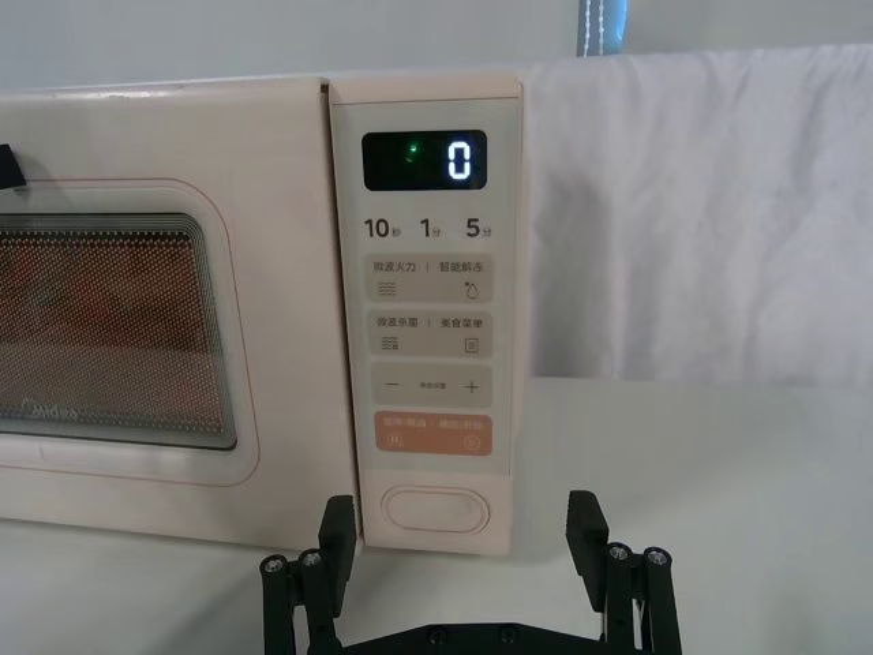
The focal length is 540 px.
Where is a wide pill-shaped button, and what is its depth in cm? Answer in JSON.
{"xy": [434, 509], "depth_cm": 28.3}
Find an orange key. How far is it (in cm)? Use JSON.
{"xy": [434, 434], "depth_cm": 26.7}
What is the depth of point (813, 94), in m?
0.49
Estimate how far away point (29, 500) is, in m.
0.32
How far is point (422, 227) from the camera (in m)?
0.23
